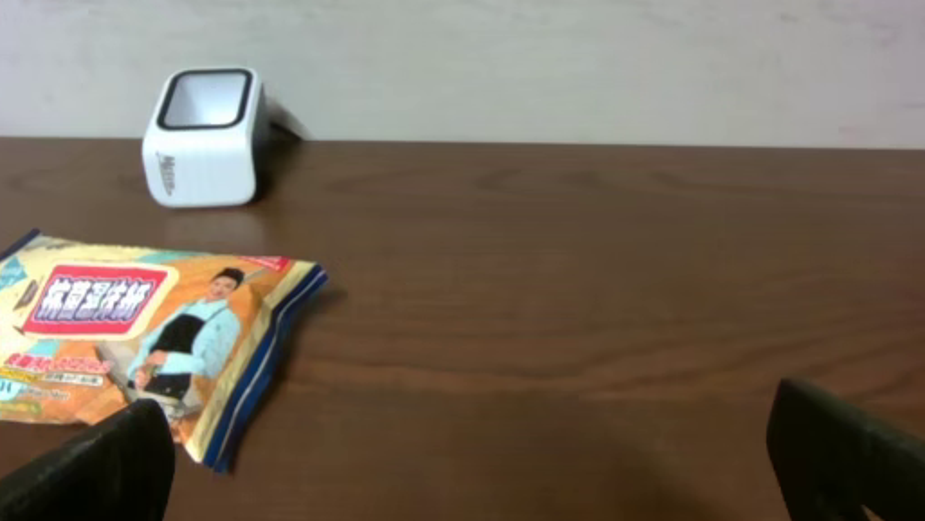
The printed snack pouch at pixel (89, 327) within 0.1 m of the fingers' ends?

no

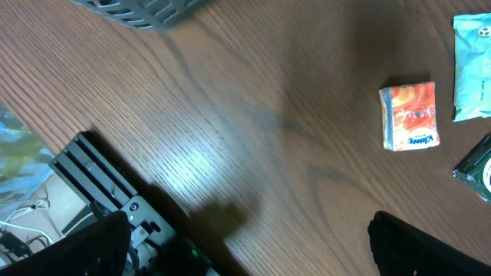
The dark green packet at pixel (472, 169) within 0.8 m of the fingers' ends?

yes

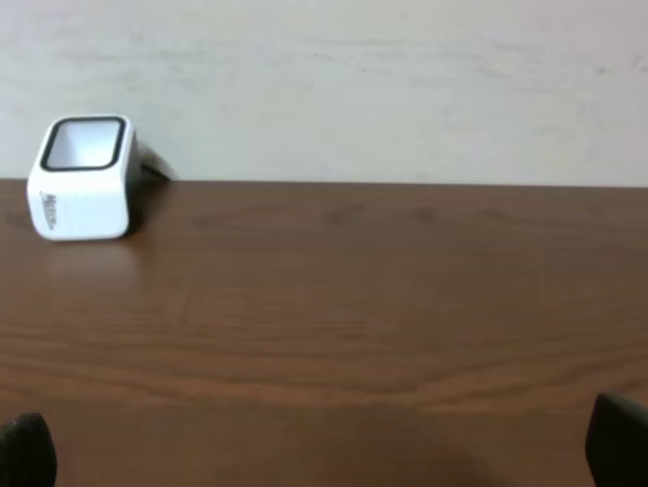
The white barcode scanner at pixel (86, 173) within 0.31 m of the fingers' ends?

no

